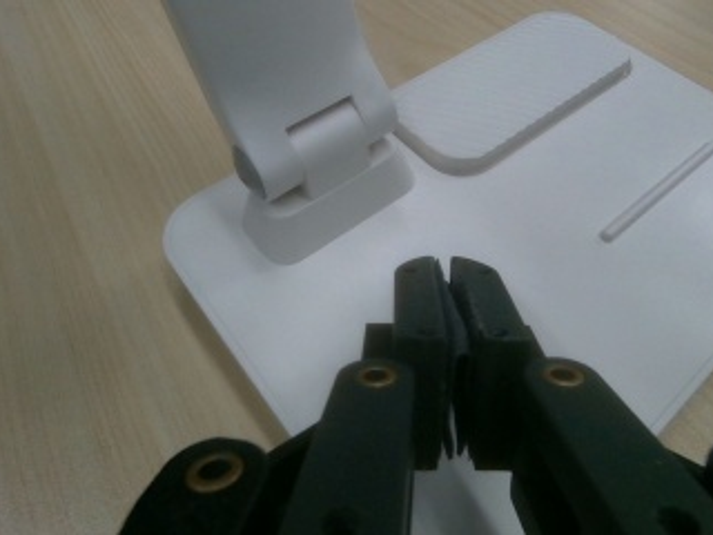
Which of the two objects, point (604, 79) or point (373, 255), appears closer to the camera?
point (373, 255)

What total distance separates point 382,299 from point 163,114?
124mm

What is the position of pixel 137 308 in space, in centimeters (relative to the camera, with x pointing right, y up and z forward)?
(-6.1, -1.2, 14.2)

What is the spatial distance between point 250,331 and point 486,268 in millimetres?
58

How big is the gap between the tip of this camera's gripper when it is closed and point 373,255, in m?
0.023

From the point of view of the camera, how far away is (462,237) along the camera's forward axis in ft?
0.417

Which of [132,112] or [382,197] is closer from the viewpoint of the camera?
[382,197]

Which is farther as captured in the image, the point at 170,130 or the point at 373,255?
the point at 170,130

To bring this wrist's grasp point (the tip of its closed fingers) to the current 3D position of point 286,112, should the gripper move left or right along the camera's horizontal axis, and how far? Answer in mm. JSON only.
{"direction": "left", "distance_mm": 33}

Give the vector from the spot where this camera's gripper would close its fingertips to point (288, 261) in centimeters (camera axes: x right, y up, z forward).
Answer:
(-3.6, 0.8, 1.4)

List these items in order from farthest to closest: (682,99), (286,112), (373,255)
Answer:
1. (682,99)
2. (373,255)
3. (286,112)

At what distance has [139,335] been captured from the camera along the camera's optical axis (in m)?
0.137

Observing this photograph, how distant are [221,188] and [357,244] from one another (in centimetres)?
4.3

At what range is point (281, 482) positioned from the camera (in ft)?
0.196

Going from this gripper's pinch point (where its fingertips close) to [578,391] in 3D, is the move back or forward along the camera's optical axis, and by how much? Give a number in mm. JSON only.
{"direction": "back", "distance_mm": 50}

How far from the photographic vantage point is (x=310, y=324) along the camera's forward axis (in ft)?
0.385

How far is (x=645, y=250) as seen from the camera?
0.397 ft

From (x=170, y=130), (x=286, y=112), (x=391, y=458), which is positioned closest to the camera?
(x=391, y=458)

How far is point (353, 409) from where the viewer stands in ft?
0.201

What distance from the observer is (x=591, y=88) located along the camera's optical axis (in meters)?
0.149

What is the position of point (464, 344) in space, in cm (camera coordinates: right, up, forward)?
(1.8, -1.2, 7.7)

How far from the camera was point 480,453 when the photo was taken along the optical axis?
7.2 centimetres

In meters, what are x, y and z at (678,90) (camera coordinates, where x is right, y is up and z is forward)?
(0.107, 0.059, 0.152)

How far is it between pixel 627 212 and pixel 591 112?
0.040m

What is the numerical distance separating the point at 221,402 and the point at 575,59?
0.152 m

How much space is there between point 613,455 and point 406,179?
9.6 centimetres

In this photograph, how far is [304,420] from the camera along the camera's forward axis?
0.346 feet
